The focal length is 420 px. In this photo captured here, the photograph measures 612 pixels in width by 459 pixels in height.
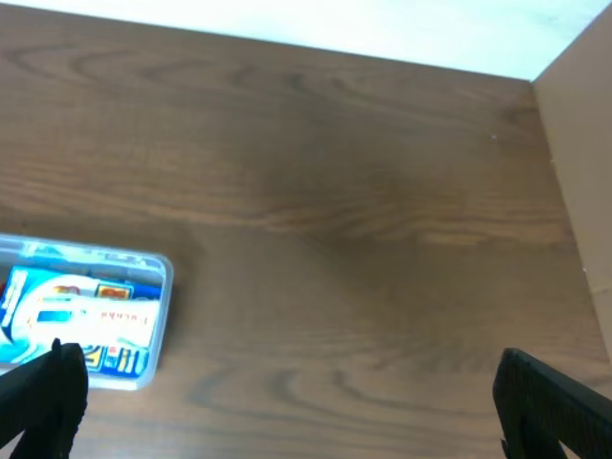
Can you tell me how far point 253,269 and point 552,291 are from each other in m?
0.44

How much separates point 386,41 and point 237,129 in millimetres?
306

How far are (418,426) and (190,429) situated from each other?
27.2 cm

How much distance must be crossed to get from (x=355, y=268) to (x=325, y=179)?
0.14 m

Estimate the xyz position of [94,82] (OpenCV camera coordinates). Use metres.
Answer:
(-0.317, -0.221, 0.604)

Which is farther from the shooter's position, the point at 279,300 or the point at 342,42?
the point at 342,42

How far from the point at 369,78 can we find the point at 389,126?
10.2cm

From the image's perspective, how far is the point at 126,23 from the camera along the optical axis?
659 millimetres

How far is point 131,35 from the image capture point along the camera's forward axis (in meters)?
0.65

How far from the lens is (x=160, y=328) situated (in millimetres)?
437

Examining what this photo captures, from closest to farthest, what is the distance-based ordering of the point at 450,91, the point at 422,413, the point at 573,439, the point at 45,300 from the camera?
the point at 573,439 → the point at 45,300 → the point at 422,413 → the point at 450,91

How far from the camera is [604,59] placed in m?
0.64

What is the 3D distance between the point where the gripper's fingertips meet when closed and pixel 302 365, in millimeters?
435

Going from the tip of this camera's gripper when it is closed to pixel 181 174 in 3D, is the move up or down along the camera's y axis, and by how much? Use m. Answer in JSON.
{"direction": "up", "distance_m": 0.113}

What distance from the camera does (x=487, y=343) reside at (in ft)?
1.87

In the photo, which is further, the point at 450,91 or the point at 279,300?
the point at 450,91

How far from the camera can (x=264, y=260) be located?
550 millimetres

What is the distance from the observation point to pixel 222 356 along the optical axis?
0.49 meters

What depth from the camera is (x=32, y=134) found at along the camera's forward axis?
1.813 feet

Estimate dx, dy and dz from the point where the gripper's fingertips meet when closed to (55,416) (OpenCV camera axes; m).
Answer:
(-0.047, 0.004, -0.013)

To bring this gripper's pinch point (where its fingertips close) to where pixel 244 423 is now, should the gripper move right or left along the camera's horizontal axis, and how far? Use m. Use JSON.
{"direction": "left", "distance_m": 0.067}

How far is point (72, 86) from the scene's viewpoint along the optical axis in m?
0.59

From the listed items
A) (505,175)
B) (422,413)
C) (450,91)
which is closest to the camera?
(422,413)

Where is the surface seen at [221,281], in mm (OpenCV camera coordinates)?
(-109, 66, 528)

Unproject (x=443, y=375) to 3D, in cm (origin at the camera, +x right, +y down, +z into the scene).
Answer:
(17.6, 18.8, 53.9)

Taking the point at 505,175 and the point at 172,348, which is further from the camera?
the point at 505,175

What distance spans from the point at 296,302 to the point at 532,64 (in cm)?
61.8
